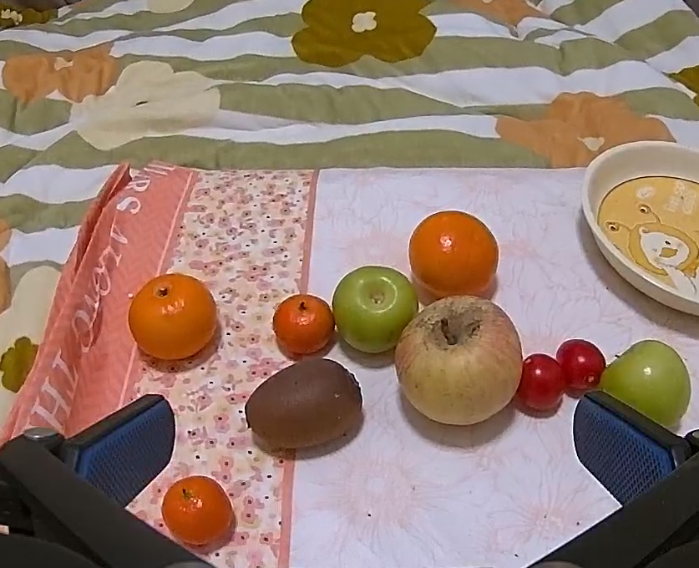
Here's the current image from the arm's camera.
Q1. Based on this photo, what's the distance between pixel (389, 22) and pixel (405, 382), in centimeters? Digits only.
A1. 87.6

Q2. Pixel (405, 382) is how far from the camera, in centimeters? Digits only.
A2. 34.2

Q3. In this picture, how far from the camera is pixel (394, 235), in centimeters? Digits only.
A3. 48.0

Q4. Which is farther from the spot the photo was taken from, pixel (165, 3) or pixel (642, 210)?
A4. pixel (165, 3)

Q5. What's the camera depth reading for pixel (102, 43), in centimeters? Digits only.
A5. 114.0

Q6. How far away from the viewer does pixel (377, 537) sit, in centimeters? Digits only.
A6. 31.7

